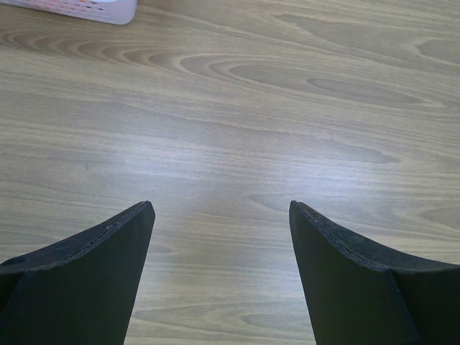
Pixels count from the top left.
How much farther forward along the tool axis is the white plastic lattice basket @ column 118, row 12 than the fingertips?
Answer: 21.7 centimeters
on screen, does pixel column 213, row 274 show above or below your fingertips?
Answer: below
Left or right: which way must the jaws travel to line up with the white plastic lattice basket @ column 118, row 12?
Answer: left
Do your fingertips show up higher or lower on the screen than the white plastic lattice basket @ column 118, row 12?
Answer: lower
